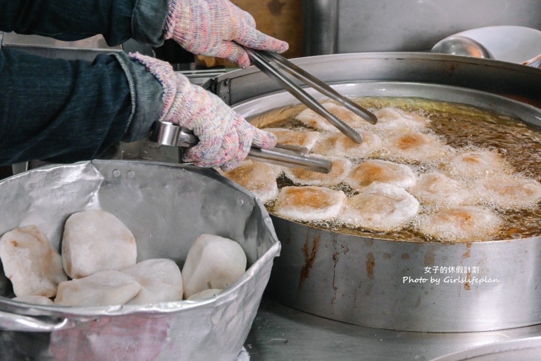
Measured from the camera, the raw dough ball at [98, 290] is 75.3 cm away.
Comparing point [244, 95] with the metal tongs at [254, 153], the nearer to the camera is the metal tongs at [254, 153].
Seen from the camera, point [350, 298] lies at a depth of 88.4 cm.
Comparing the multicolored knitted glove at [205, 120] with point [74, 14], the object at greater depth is point [74, 14].
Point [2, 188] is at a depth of 81.2 cm.
